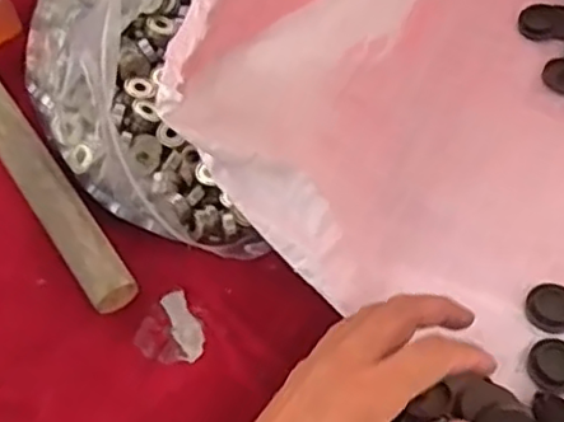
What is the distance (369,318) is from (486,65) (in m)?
0.297

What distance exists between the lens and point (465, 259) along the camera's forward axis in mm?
512

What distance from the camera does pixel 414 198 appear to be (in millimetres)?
534

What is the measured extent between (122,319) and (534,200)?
0.287 metres

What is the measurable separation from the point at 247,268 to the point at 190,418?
0.334ft

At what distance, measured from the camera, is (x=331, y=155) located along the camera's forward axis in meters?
0.534

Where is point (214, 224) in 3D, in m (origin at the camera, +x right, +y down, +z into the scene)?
(-0.043, 0.009, 0.514)

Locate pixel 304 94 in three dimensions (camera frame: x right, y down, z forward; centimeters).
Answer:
(1.5, -7.8, 53.5)

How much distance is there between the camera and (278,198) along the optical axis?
464 mm

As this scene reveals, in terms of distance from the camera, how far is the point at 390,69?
0.602 metres

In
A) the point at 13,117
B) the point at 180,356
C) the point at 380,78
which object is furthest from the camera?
the point at 380,78

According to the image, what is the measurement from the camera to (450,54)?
62.2 cm

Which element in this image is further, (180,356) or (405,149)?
(405,149)

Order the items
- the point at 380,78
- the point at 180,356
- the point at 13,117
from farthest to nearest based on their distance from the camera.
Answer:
the point at 380,78 > the point at 13,117 > the point at 180,356

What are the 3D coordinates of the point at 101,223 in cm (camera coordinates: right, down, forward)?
(-11.4, 0.8, 50.5)

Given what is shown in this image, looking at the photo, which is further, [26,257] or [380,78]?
[380,78]

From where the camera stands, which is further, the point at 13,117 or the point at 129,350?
the point at 13,117

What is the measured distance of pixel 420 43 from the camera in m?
0.624

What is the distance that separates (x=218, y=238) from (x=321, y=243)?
82 millimetres

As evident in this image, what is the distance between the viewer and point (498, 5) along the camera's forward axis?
64.8cm

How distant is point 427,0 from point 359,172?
0.196 meters

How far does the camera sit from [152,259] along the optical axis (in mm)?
505

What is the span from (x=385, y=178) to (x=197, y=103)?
0.158 meters
